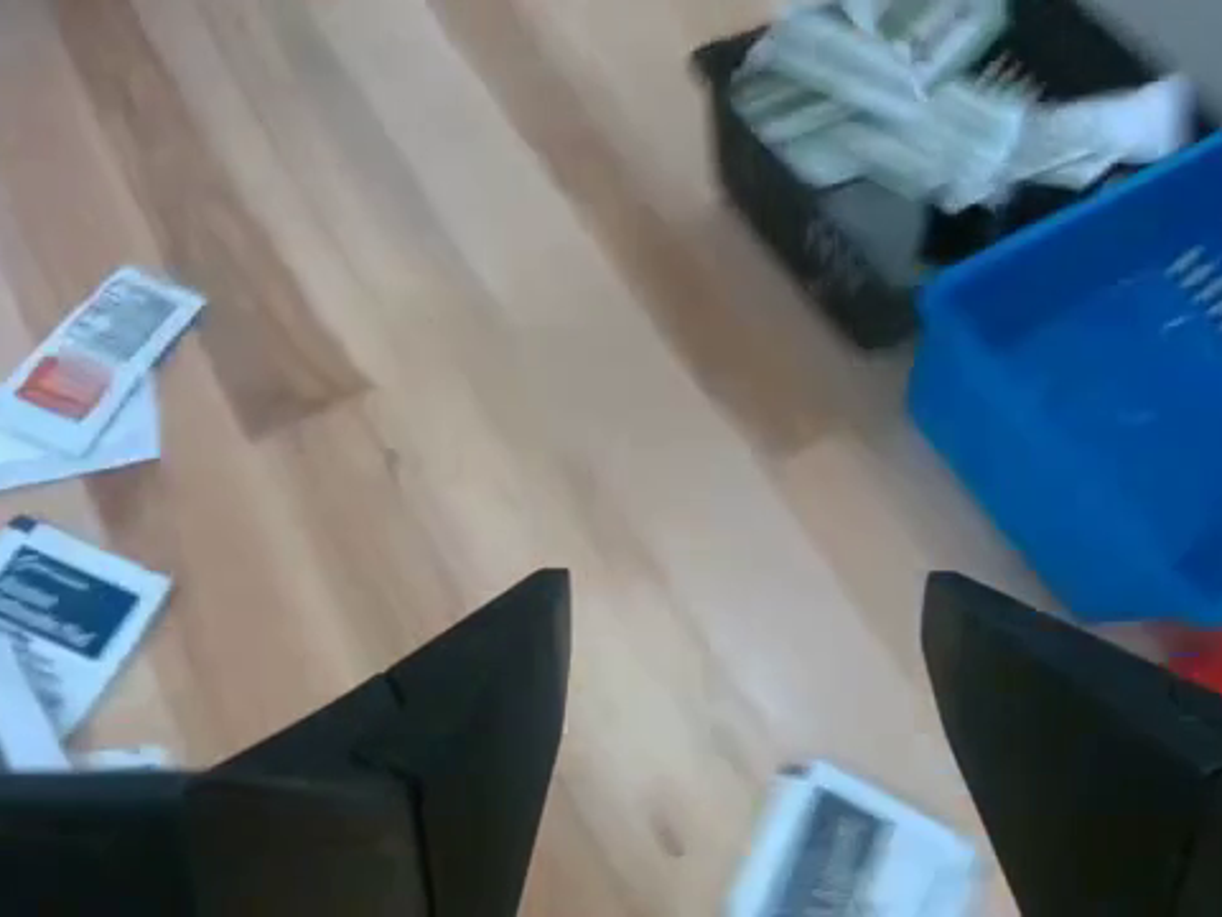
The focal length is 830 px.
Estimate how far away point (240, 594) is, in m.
0.226
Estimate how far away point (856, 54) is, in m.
0.272
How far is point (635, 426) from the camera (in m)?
0.263
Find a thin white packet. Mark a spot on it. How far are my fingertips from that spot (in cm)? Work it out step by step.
Where the fingertips would meet: pixel (750, 601), depth ≈ 10.9 cm
Thin white packet: pixel (54, 406), depth ≈ 24.2 cm
Ahead = object depth − fingertip depth = 24.2 − 10.9 = 13.3 cm
Right of the fingertips ≈ -19.3 cm
Down from the fingertips ≈ -3.5 cm
Total distance = √(ahead² + right² + down²) = √(13.3² + (-19.3)² + (-3.5)²) = 23.7 cm
